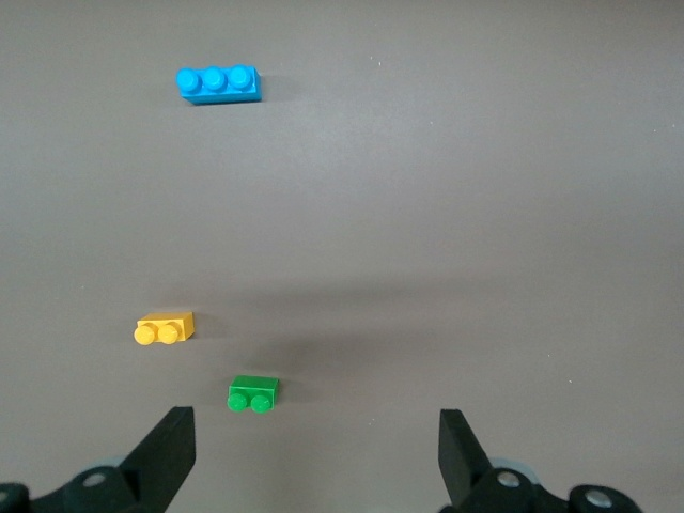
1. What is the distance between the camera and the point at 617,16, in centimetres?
53.8
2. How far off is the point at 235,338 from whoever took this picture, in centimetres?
60.2
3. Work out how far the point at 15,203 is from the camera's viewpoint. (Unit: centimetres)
56.6
